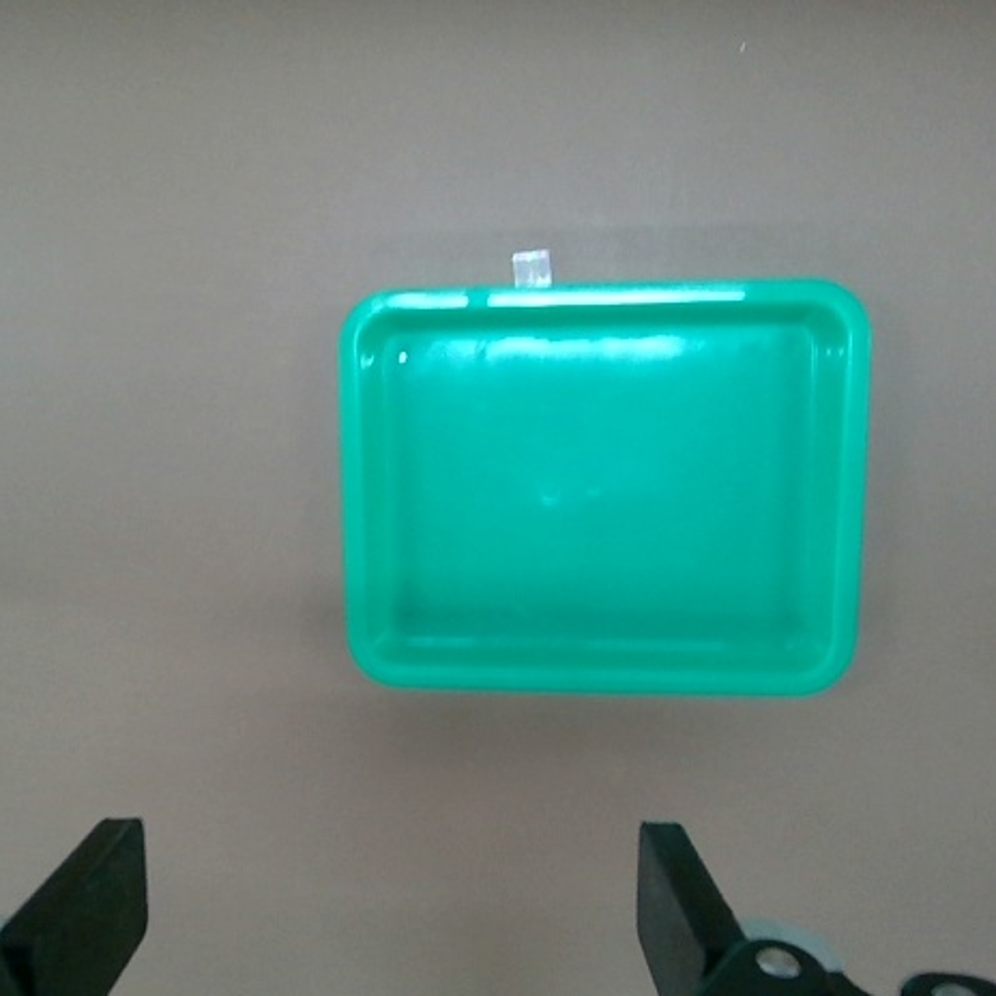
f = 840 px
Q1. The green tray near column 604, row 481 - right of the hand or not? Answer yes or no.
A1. yes

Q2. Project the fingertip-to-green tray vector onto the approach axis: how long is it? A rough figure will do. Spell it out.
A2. sixteen inches

